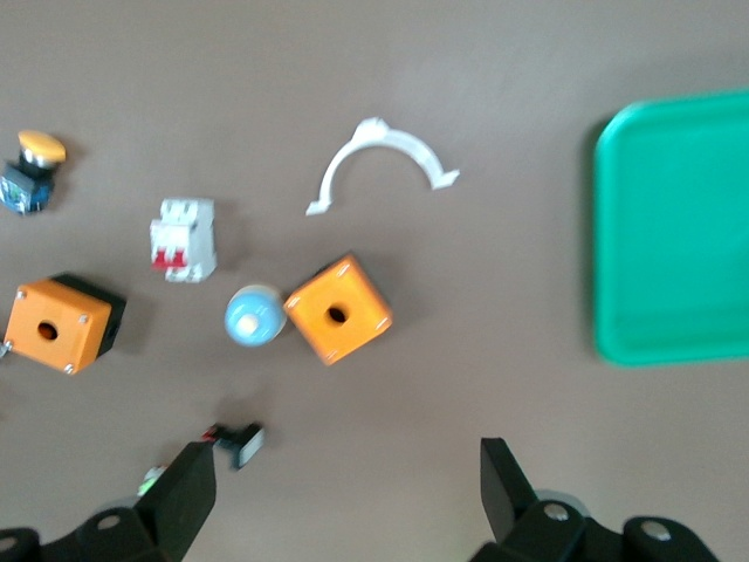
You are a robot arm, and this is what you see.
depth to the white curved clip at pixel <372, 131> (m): 0.440
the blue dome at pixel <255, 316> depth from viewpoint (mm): 466
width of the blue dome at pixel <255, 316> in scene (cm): 6.1
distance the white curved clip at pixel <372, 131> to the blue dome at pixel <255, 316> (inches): 8.7
